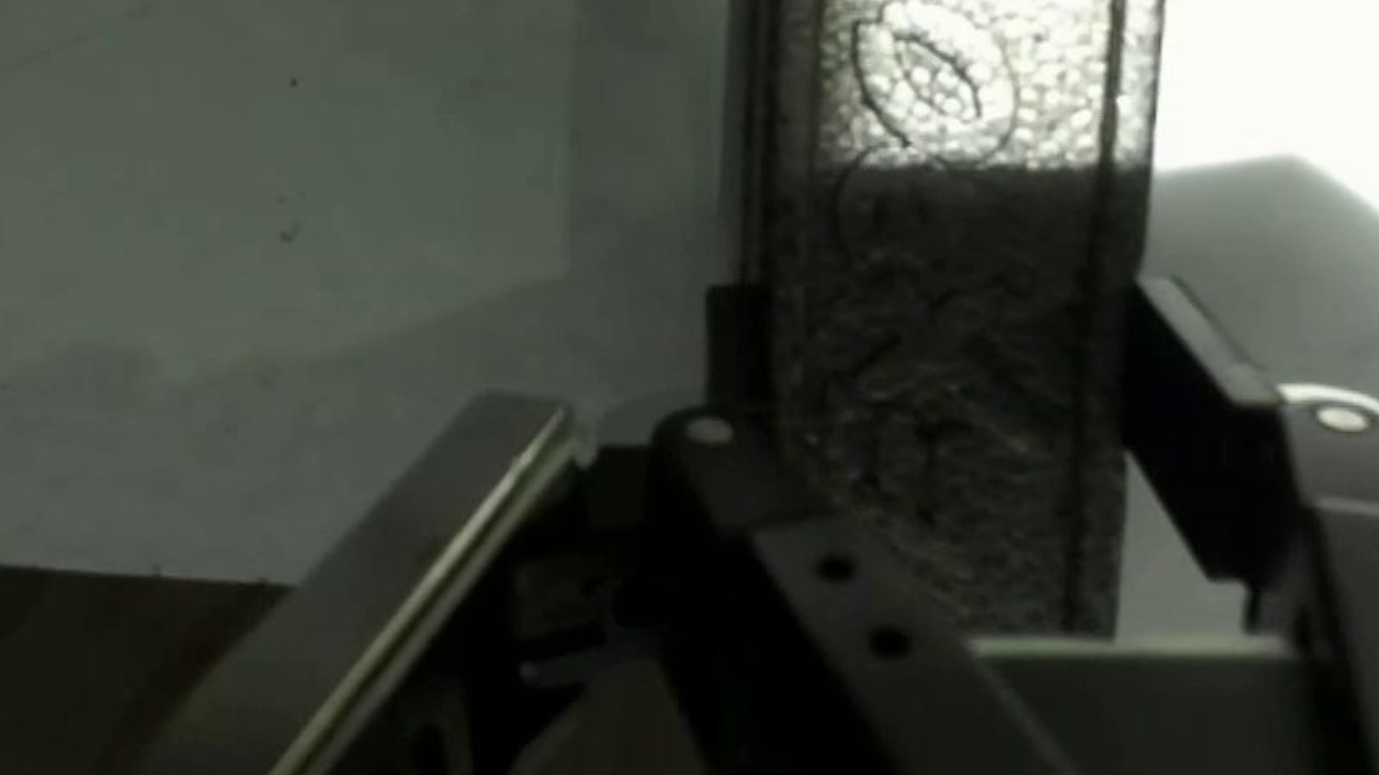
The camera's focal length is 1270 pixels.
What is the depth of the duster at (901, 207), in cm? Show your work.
Real span ~ 5.1 cm
Endpoints: (745, 195), (1143, 226)
Span in pixels = sqrt((1143 - 745)**2 + (226 - 195)**2) = 399 px
Distance from the camera = focal length * real span / span in pixels = 1270 * 5.1 / 399 = 16.2 cm
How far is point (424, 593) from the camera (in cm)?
9.9
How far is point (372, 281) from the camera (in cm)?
19.7
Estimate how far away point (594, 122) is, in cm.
19.4
